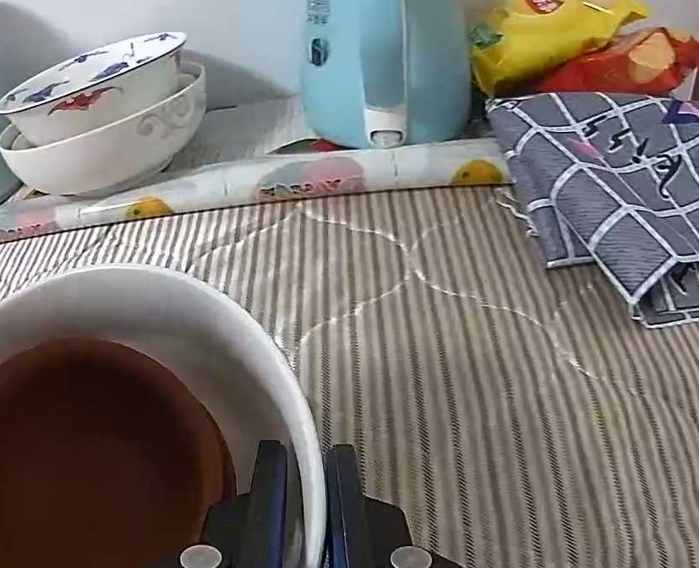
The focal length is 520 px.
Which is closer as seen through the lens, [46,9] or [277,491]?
[277,491]

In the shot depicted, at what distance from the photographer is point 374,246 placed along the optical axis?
1.128ft

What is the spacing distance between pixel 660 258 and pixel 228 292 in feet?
0.842

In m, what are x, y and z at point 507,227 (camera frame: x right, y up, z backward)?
(0.110, 0.040, -0.349)

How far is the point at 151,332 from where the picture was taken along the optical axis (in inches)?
5.25

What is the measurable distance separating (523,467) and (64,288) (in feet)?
0.692

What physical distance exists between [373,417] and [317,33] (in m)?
0.281

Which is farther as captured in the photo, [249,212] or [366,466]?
[249,212]

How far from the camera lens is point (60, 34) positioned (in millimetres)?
438

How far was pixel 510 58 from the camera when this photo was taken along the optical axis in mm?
404

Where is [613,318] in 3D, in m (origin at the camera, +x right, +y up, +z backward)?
(0.162, -0.018, -0.290)

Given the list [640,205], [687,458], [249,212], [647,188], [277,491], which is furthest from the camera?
[249,212]

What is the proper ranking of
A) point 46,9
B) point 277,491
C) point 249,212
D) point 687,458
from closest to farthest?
point 277,491 → point 687,458 → point 249,212 → point 46,9

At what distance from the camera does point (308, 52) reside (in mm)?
382

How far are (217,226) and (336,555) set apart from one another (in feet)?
1.042

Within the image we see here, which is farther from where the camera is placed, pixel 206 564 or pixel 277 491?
pixel 277 491

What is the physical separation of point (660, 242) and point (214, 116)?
16.62 inches

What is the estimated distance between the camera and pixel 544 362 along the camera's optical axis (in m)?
0.271

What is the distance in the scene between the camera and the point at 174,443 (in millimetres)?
114

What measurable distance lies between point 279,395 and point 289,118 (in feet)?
1.363

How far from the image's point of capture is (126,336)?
13.6cm

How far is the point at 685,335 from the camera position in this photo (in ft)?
0.901

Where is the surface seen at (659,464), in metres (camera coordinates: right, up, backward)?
(0.162, -0.088, -0.222)
